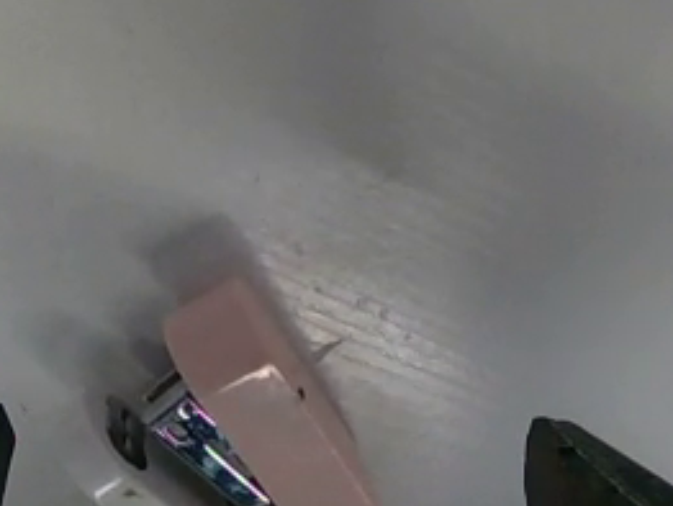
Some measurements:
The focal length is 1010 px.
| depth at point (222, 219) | 0.18 meters. |
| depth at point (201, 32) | 0.17 meters. |
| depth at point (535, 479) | 0.14 meters. |
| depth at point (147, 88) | 0.17 meters. |
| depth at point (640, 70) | 0.18 meters. |
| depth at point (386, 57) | 0.17 meters. |
